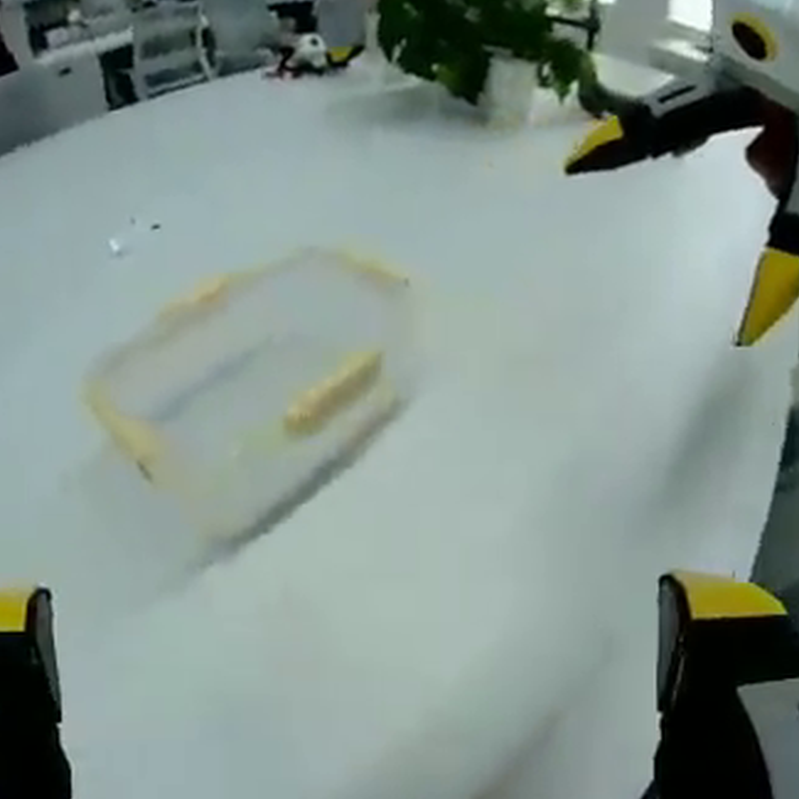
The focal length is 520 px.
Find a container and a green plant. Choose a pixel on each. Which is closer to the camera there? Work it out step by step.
Container: at (269, 377), depth ≈ 35.0 cm
Green plant: at (448, 15), depth ≈ 64.4 cm
Depths: 35.0 < 64.4
Closer to the camera: container
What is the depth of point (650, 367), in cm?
35.1
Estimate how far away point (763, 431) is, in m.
0.30
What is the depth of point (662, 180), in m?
0.63
